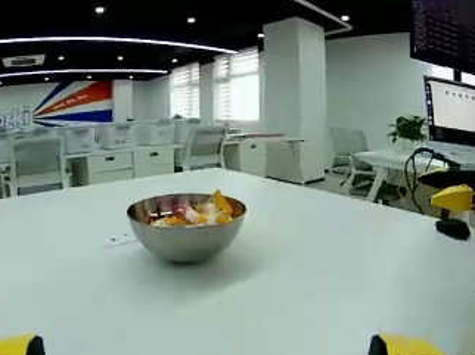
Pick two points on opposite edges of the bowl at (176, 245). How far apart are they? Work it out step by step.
Physical size ~ 16.3 cm
Opposite edges: (133, 228), (239, 228)
Size in the image = 239 - 133 = 106 px
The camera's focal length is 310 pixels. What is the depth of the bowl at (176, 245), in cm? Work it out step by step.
Distance = focal length * physical size / size in the image = 310 * 16.3 / 106 = 47.7 cm
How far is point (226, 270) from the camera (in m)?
0.49
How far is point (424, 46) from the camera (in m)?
0.65
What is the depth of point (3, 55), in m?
4.90
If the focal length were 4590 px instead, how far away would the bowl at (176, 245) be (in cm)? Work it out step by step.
Distance = focal length * physical size / size in the image = 4590 * 16.3 / 106 = 705.8 cm
